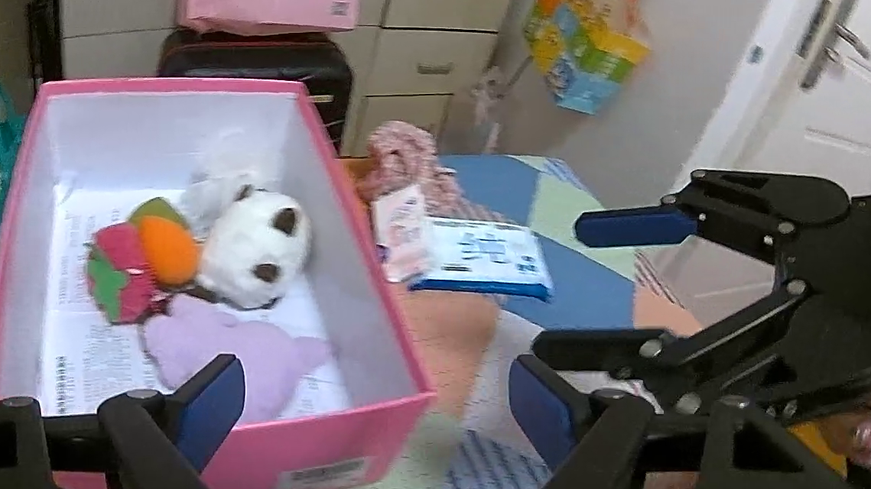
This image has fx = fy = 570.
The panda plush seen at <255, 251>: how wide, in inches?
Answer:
2.7
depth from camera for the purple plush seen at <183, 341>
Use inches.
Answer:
13.1
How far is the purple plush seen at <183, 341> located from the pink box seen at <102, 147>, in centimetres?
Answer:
18.7
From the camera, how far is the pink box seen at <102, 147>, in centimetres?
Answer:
41.8
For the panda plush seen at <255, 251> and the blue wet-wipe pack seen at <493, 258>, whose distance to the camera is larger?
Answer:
blue wet-wipe pack
